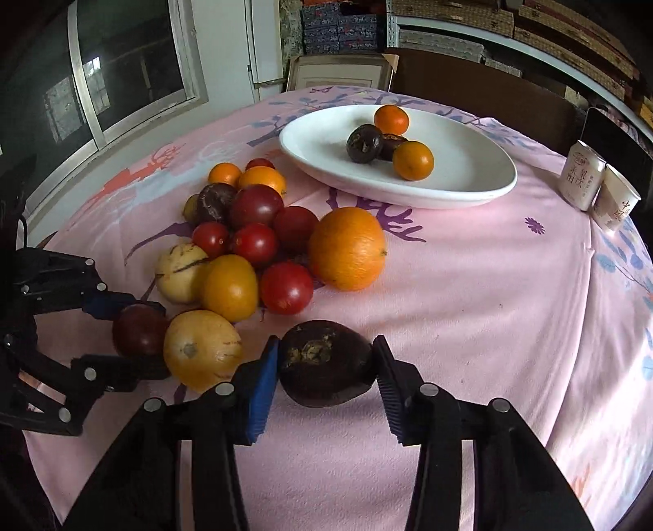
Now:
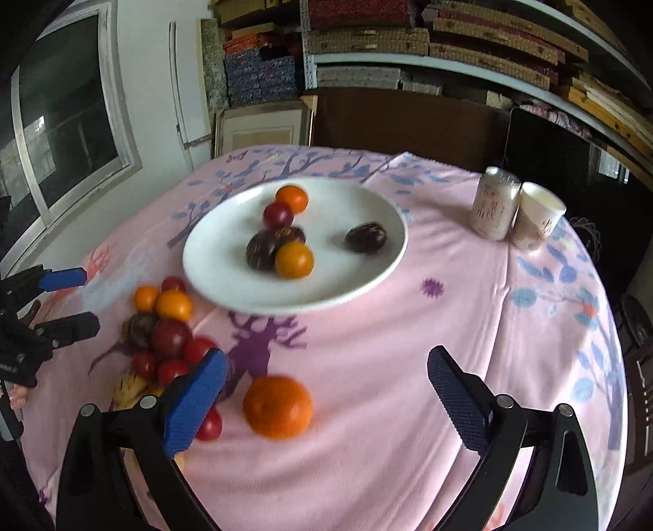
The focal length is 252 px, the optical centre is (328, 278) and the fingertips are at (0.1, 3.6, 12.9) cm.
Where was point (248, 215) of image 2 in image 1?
[349, 123]
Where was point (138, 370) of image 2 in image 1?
[200, 241]
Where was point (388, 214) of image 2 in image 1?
[493, 150]
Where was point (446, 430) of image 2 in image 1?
[561, 357]
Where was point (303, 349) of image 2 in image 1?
[422, 243]
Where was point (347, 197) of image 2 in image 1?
[449, 129]
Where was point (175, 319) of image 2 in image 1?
[265, 187]
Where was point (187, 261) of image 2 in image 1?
[285, 141]
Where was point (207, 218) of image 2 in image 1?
[306, 117]
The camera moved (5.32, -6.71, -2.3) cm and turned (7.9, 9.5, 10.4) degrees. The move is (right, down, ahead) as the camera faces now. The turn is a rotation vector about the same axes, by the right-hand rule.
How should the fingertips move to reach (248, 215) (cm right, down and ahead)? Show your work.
Same point in image 1: (349, 123)
Lens distortion: too large to triangulate
Estimated depth ≈ 33.4 cm
Right of the camera ≈ -11.2 cm
Down from the camera ≈ -8.9 cm
From the fingertips = (right, down, depth) - fingertips = (-11.2, -8.9, 33.4) - (0.1, 3.6, 12.9) = (-11.3, -12.5, 20.5) cm
If I closed now, would that point be between the fingertips? no
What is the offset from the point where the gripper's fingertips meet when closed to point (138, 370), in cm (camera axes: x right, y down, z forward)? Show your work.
Same point in image 1: (200, 241)
Lens distortion: too large to triangulate
Estimated depth ≈ 16.0 cm
Right of the camera ≈ -16.3 cm
Down from the camera ≈ 7.9 cm
From the fingertips = (right, down, depth) - fingertips = (-16.3, 7.9, 16.0) - (0.1, 3.6, 12.9) = (-16.4, 4.3, 3.1) cm
If I closed now, would that point be between the fingertips? no
